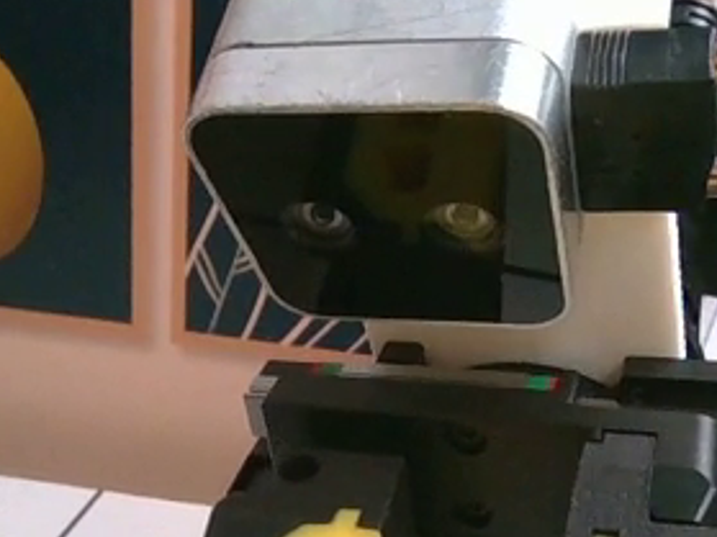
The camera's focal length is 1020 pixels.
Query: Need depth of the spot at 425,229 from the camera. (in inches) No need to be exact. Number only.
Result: 5
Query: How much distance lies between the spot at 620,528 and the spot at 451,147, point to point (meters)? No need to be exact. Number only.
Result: 0.06
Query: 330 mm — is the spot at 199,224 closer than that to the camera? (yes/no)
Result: No.
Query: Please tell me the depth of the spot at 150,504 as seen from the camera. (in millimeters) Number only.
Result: 742
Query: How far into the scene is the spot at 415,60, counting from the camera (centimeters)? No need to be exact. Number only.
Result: 11
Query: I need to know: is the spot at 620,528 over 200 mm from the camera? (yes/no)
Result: No.
